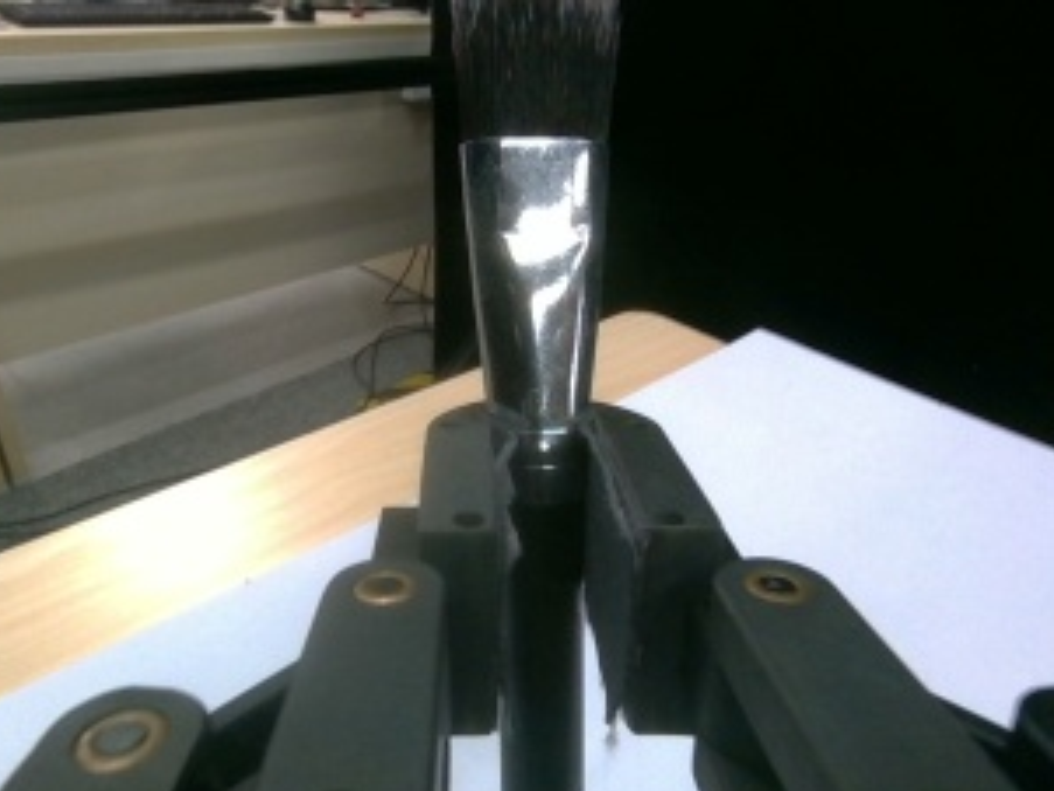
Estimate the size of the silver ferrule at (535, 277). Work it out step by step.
Physical size ~ 3.2 cm
Endpoints: (535, 138), (535, 435)
Apparent size = 435 - 138 = 297 px
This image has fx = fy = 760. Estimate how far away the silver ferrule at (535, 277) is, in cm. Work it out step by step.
Distance = focal length * physical size / apparent size = 760 * 3.2 / 297 = 8.2 cm
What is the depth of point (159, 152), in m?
1.28
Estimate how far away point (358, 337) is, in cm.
199.0
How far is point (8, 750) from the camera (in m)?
0.24
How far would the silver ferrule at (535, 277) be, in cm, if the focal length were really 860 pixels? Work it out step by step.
Distance = focal length * physical size / apparent size = 860 * 3.2 / 297 = 9.3 cm
